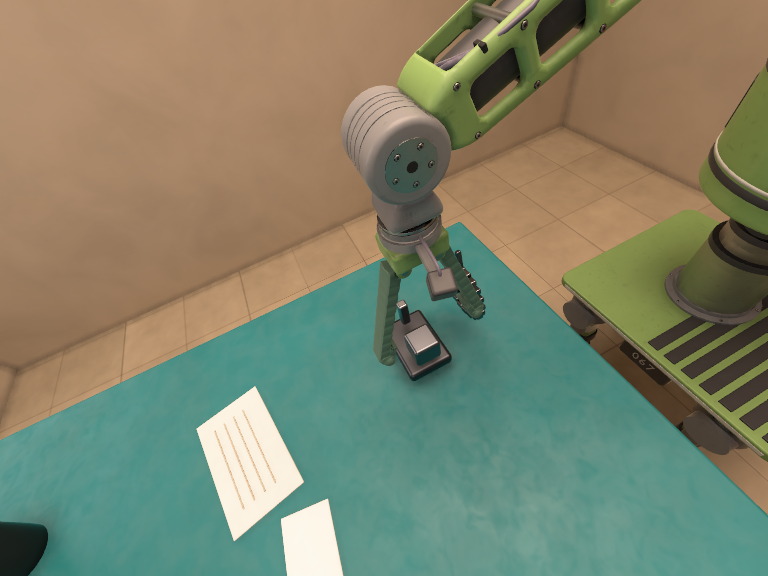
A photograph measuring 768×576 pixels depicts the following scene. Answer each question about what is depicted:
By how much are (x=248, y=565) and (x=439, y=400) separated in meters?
0.385

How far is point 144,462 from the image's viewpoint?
2.042 feet

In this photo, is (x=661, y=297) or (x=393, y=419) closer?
(x=393, y=419)

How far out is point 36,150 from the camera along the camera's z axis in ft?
4.176

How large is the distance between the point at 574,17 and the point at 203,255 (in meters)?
1.998

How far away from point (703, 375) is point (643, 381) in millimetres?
570

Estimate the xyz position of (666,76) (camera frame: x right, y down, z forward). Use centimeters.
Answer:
(143.7, -107.6, 167.6)

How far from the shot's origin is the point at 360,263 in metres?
1.890

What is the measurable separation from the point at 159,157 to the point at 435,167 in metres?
1.652

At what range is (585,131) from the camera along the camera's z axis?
2.225m

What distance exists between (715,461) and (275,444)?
4.517 feet

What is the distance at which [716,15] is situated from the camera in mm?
1417

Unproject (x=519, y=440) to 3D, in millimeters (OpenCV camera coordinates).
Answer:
(220, 247, 533)

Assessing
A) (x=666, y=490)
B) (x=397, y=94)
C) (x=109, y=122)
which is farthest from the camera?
(x=109, y=122)

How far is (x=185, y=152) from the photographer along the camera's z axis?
4.886 ft

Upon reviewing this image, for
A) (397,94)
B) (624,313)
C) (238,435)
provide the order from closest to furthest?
(397,94)
(238,435)
(624,313)

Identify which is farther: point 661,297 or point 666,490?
point 661,297

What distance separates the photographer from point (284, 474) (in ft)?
1.846

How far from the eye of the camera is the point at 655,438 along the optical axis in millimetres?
502

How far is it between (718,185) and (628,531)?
0.626 metres

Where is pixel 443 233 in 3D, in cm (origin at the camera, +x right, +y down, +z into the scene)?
(6.4, -5.8, 35.2)

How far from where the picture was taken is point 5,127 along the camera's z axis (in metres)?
1.196

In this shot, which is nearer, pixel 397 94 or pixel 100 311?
pixel 397 94
